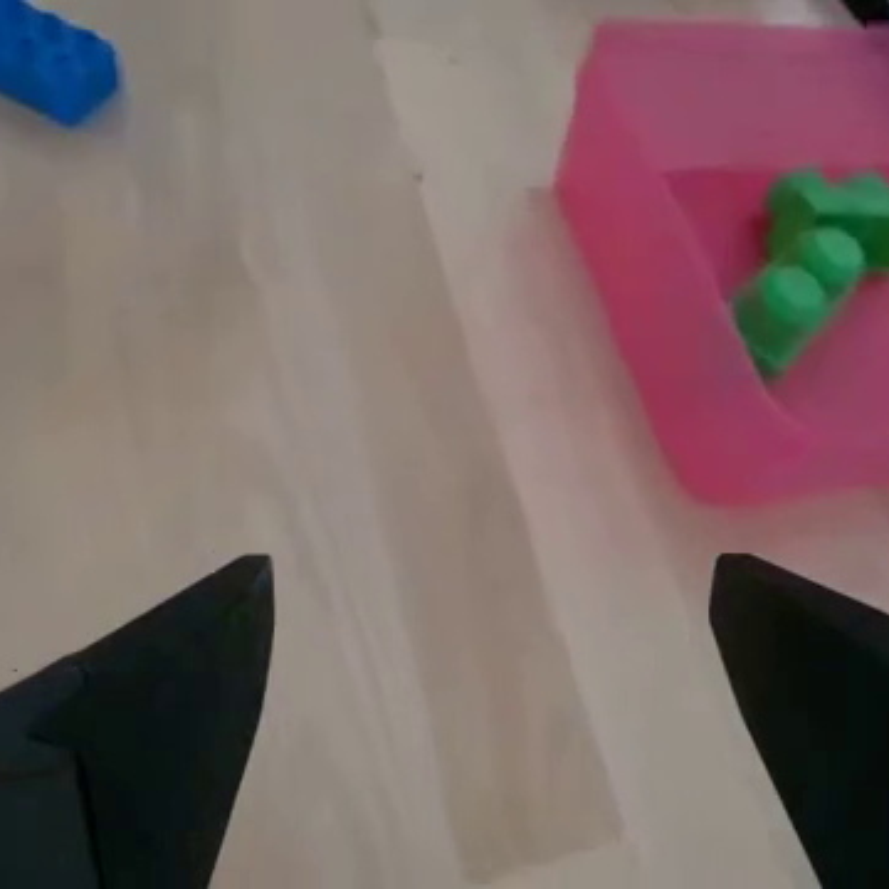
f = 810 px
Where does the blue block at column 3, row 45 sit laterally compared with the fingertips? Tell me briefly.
6.3 inches to the left, more or less.
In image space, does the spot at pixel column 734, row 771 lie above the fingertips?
No.
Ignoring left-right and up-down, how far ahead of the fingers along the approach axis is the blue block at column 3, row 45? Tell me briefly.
Still 8.9 inches.
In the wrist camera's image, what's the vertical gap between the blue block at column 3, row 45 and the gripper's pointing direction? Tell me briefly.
Just 3.6 inches up.
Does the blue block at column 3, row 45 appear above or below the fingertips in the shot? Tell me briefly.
The blue block at column 3, row 45 appears above the fingertips in the shot.
